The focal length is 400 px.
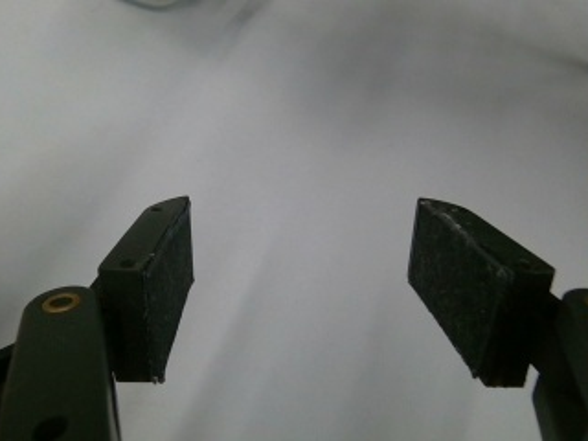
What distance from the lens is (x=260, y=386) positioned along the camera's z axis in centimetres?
17.3

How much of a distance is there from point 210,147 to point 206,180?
22 millimetres

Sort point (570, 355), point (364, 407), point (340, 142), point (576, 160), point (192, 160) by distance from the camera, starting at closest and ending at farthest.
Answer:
point (570, 355), point (364, 407), point (192, 160), point (340, 142), point (576, 160)

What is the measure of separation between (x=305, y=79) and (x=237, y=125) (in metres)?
0.061

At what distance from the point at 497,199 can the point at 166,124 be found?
0.666ft

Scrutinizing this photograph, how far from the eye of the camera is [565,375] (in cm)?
6.6

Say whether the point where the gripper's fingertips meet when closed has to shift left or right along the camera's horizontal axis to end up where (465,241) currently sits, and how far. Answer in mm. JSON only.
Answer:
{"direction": "right", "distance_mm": 35}

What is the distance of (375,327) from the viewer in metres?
0.199

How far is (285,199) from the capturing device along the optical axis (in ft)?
0.714

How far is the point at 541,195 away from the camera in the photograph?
0.867ft

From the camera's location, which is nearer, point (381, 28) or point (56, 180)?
point (56, 180)

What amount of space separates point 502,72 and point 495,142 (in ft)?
0.230

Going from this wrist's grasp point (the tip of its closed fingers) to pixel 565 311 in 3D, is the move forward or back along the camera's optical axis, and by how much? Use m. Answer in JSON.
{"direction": "back", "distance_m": 0.044}

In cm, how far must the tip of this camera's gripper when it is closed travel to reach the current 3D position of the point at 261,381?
9.4

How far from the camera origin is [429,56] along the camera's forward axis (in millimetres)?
297

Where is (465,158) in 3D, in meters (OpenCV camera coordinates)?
(0.108, -0.039, 0.262)

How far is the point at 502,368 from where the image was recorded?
0.079 m

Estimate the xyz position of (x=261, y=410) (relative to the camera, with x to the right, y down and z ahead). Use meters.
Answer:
(-0.014, 0.081, 0.170)

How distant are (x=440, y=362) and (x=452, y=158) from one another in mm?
127

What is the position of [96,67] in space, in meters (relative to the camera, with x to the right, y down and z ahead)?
(-0.117, -0.091, 0.225)

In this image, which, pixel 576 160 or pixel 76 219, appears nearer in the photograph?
pixel 76 219

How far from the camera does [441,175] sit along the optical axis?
0.824 feet

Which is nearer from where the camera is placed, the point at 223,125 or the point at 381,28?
the point at 223,125

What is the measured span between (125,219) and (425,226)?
0.476 feet

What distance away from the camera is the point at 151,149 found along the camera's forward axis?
21.1 centimetres

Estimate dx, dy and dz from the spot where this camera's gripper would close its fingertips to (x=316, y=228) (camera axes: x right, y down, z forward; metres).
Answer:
(0.011, 0.002, 0.102)

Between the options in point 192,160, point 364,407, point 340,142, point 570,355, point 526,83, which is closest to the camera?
point 570,355
